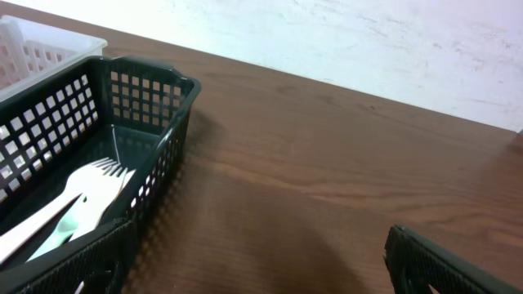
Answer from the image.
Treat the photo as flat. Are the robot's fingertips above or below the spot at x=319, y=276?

Above

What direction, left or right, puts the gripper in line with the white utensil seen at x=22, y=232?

Left

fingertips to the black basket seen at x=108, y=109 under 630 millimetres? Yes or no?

Yes

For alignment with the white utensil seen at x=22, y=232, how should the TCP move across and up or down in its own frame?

183 millimetres to the left / 74 millimetres down

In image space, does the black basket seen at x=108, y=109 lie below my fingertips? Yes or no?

No

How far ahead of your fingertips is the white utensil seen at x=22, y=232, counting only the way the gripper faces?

Around 83 millimetres

